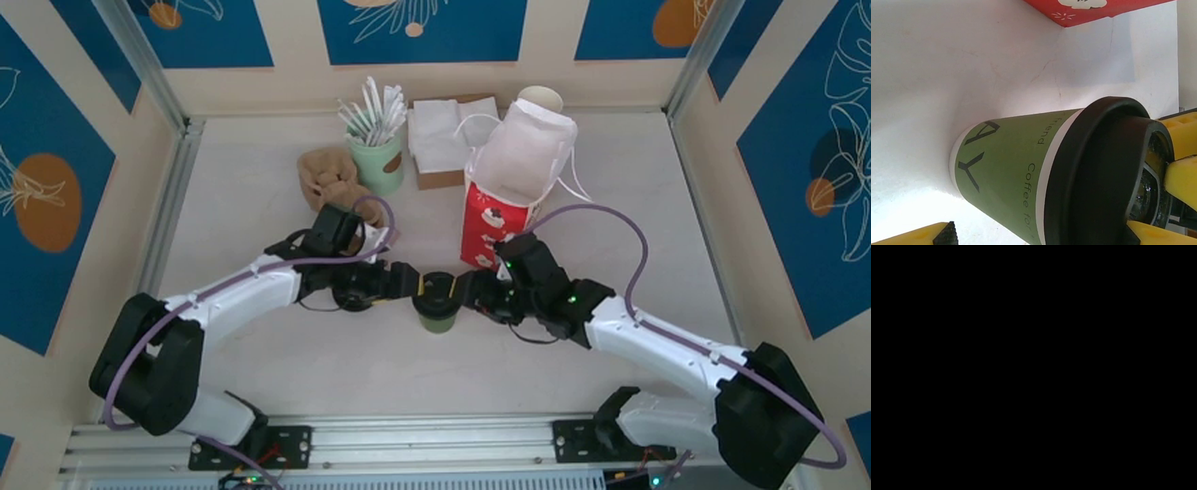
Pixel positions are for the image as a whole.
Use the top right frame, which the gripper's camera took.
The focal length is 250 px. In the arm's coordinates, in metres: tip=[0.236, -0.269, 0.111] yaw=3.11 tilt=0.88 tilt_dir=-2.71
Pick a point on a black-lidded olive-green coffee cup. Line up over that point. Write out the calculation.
Black-lidded olive-green coffee cup: pixel (1012, 174)
Going straight down, the gripper lands at: (1035, 234)
Gap right in the image ≈ 0.005 m, ignoring height (the point only appears left of the landing spot because of the viewpoint)
Gap up in the image ≈ 0.020 m
Image right, in the arm's axes = (cos(yaw), sin(yaw)) = (cos(3.11), sin(3.11)) = (-1.000, 0.032)
Image up, in the arm's axes = (-sin(yaw), cos(yaw)) = (-0.032, -1.000)
Move = gap right × image right + gap up × image up = 0.005 × (-1.000, 0.032) + 0.020 × (-0.032, -1.000) = (-0.006, -0.020) m
New position = tip + move = (0.236, -0.269) + (-0.006, -0.020) = (0.230, -0.289) m
Distance to move = √((-0.006)² + (-0.020)²) = 0.021 m
Lined up before the move (within 0.02 m)? 0.021 ≥ 0.02, so no
